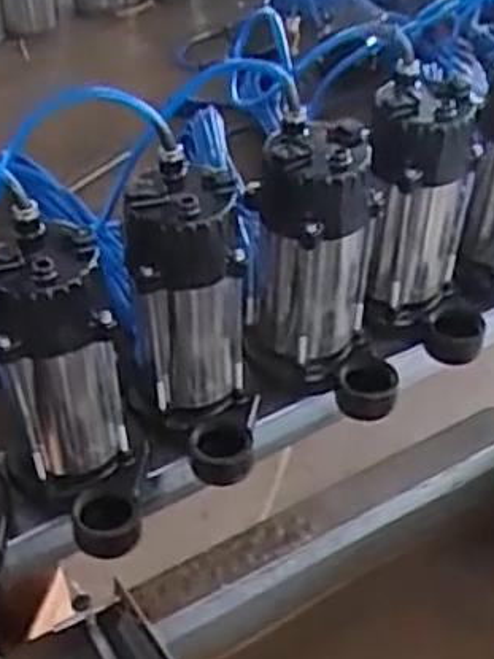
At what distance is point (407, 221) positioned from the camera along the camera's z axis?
871 millimetres

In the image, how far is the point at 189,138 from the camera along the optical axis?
1.22 meters

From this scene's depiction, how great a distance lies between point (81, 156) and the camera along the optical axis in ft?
4.17

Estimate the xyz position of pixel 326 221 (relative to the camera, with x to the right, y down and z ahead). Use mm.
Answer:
(64, -87, 762)

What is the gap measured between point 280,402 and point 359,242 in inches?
6.81

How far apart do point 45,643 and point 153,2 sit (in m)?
1.22

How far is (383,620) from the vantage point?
0.82m

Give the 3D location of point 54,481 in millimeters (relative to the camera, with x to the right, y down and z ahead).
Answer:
(-163, 130, 756)

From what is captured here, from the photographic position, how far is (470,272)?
99.4 cm

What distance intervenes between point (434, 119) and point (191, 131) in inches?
18.46

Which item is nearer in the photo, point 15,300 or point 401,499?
point 15,300

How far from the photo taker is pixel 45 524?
753 mm

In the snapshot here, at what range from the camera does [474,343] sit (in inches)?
35.49

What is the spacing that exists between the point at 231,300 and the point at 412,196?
206 mm

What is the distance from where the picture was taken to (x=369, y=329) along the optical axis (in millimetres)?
929

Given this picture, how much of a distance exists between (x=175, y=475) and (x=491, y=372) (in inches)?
57.55

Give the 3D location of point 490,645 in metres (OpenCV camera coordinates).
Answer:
(0.210, 0.273, 0.770)

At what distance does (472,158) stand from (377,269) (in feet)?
0.44

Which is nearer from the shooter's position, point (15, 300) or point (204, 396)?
point (15, 300)

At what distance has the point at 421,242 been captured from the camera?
2.949ft
